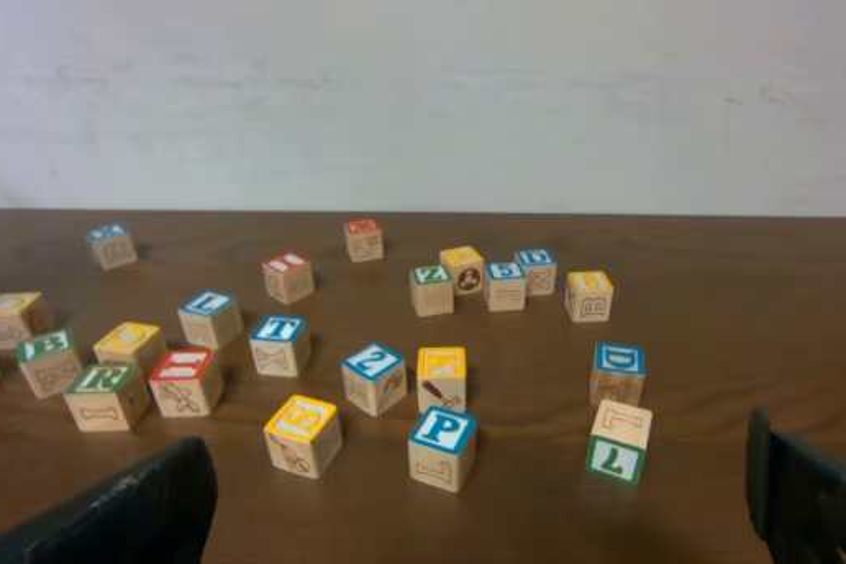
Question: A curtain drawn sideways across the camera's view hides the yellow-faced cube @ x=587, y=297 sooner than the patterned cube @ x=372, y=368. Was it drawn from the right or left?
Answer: right

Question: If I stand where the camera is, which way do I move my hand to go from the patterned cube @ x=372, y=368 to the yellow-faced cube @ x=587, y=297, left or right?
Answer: right

